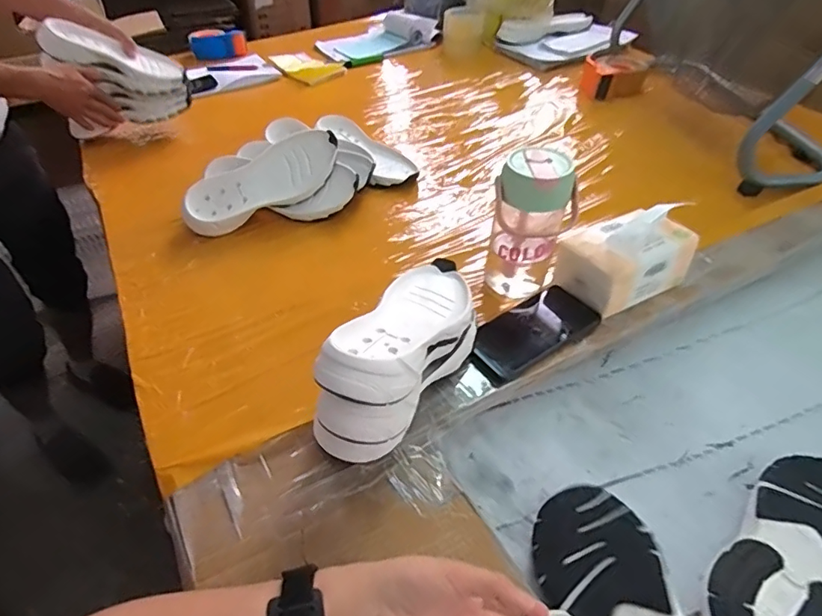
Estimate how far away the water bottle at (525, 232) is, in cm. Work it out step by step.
Opposite edges: (543, 147), (524, 298)
True span ≈ 19.5 cm
Span in pixels = sqrt((543 - 524)^2 + (298 - 147)^2) = 152 px
Focal length ≈ 520 px
Distance from the camera = focal length * true span / span in pixels = 520 * 19.5 / 152 = 66.7 cm
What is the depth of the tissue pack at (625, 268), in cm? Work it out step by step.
Opposite edges: (553, 282), (699, 237)
True span ≈ 19.5 cm
Span in pixels = sqrt((699 - 553)^2 + (282 - 237)^2) = 153 px
Distance from the camera = focal length * true span / span in pixels = 520 * 19.5 / 153 = 66.3 cm
